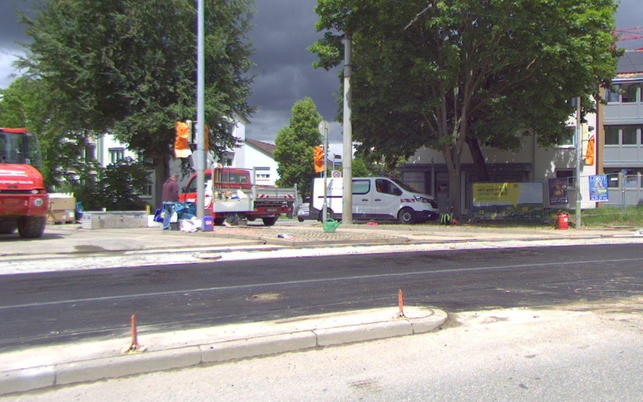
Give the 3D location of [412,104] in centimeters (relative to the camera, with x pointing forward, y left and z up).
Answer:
(1921, -339, 347)

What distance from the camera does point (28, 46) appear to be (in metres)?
33.2

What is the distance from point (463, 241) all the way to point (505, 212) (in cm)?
1316

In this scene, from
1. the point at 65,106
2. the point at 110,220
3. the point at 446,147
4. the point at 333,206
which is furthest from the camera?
the point at 65,106

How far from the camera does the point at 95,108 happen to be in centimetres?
3318

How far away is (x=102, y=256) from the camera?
10518mm

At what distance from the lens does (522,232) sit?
14.5 metres

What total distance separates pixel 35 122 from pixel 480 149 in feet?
94.9

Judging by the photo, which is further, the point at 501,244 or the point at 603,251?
the point at 501,244

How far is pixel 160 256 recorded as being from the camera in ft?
34.5

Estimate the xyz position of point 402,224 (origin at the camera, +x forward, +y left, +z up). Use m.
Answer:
(17.41, -2.72, -0.75)

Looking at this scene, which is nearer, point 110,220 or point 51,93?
point 110,220

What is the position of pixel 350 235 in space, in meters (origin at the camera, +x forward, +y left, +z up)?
(13.05, -0.75, -0.82)

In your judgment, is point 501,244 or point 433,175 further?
point 433,175

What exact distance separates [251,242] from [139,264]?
3569 mm

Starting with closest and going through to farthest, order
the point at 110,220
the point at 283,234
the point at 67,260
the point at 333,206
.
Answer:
the point at 67,260
the point at 283,234
the point at 110,220
the point at 333,206

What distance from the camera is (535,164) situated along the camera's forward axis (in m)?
33.1

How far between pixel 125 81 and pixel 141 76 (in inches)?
41.9

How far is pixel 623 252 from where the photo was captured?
10.4 m

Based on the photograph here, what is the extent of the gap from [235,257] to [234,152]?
41.9 metres

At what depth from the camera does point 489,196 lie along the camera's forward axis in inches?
986

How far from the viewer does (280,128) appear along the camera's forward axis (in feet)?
170

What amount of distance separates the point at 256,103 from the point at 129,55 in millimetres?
10492
